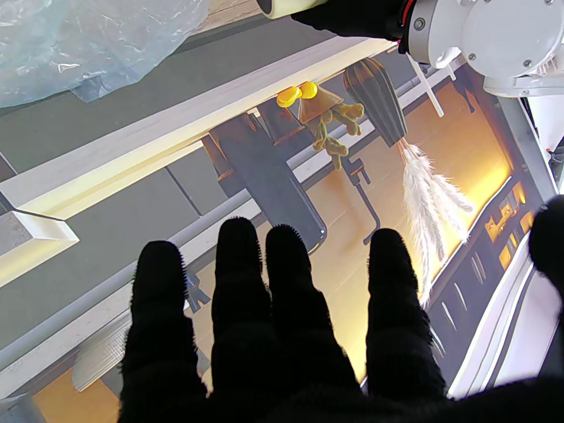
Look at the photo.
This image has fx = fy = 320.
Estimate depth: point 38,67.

357 mm

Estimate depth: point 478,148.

848 mm

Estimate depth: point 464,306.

743 mm

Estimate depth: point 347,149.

620 mm

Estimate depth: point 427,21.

297 mm

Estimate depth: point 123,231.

434 mm

